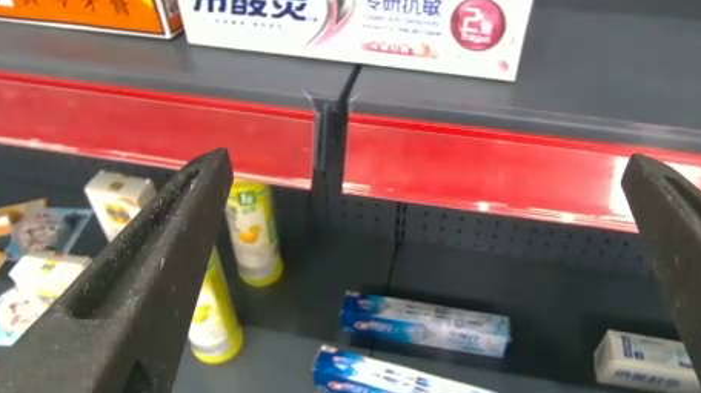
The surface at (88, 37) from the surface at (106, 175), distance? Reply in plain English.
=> My estimate is 38.8 centimeters.
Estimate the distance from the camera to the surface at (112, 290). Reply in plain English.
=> 8.8 centimeters or so.
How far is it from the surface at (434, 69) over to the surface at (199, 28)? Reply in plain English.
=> Straight line: 14.1 centimeters.
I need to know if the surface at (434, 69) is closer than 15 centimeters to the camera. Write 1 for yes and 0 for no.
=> 0
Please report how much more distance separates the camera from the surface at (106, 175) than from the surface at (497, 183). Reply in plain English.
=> Close to 41.9 centimeters.
